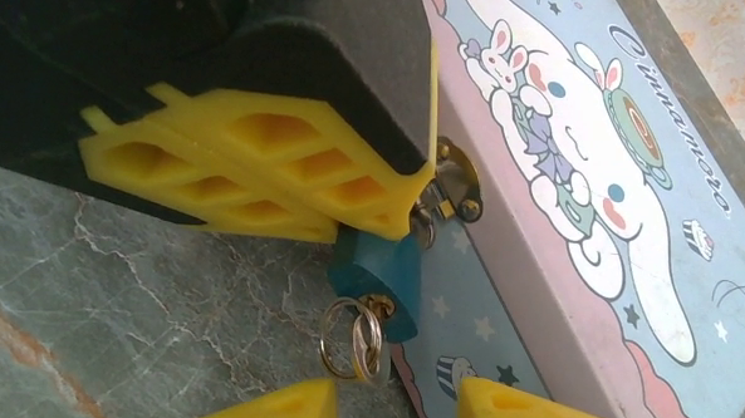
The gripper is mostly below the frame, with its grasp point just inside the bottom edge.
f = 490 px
Operator: With a tolerance of 1 centimetre, is the gripper pointed at the teal-blue padlock at column 377, row 271?
Robot: no
Operator: What advance is still needed to bring the fingertips level with the teal-blue padlock at column 377, row 271?
Robot: 1.3 centimetres
